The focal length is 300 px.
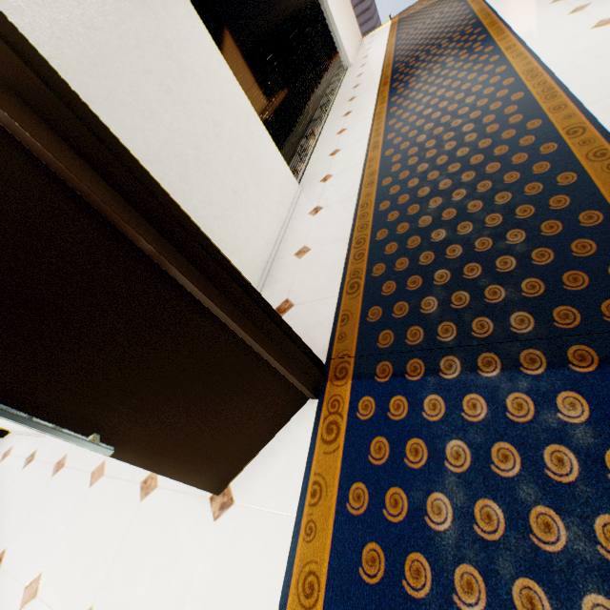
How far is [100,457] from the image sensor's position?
107 inches

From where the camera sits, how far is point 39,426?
1.14 m

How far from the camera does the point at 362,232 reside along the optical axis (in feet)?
9.34

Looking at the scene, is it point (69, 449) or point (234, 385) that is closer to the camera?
point (234, 385)

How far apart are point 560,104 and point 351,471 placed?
10.9 ft

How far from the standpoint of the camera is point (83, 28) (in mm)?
2035

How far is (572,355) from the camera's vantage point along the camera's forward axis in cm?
138

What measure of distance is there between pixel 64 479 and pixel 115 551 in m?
1.25

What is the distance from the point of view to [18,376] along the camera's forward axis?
110 centimetres

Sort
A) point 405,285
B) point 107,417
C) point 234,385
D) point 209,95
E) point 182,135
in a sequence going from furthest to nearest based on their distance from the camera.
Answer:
point 209,95 > point 182,135 > point 405,285 > point 234,385 > point 107,417

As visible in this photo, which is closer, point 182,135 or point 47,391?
point 47,391

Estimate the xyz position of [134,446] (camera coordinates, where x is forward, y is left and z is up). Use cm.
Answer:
(144, 80, -67)

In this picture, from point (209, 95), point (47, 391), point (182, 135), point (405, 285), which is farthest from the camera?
point (209, 95)

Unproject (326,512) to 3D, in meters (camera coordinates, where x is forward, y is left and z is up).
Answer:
(1.49, -0.10, -1.01)

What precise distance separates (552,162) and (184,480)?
318cm

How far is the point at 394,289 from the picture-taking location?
2.19 m

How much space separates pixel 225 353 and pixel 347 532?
1.00m

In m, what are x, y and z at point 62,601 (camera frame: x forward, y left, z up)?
(1.95, 1.55, -1.90)

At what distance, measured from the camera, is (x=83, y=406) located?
4.12ft

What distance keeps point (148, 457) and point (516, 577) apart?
1575 millimetres

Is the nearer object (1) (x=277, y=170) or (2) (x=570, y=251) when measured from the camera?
(2) (x=570, y=251)

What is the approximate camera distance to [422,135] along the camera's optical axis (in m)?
3.46

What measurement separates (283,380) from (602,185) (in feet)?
7.43
